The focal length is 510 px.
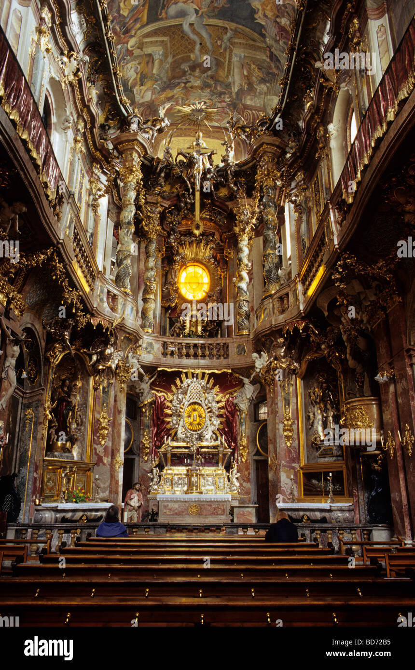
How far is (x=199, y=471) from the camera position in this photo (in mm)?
17875

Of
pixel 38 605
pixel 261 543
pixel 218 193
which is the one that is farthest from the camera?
pixel 218 193

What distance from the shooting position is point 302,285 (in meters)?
15.3

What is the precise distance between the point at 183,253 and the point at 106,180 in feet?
20.0

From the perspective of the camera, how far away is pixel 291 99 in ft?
59.9

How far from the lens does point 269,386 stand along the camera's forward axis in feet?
56.5

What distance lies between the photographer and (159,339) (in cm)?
2072

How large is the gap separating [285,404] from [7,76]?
11.9 meters

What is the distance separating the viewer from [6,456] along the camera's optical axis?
1146 cm

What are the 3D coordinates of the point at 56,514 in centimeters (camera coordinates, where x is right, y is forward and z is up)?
(-348, 1182, -412)

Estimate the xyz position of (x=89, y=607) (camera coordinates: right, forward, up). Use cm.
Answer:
(-86, 376, -199)

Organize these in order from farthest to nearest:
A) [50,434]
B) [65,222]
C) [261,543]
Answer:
1. [50,434]
2. [65,222]
3. [261,543]

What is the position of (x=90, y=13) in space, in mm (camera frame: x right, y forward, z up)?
(-3441, 15172, 9512)

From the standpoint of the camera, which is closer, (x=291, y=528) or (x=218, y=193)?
(x=291, y=528)

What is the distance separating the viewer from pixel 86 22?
15438 millimetres

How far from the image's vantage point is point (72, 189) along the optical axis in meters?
14.5

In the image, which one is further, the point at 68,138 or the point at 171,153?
the point at 171,153

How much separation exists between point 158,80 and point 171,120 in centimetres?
256

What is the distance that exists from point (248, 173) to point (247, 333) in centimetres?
746

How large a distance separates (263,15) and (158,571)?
19.5m

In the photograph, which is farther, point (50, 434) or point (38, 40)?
point (50, 434)

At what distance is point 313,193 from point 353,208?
25.7 ft

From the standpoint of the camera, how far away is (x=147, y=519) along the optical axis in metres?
18.5
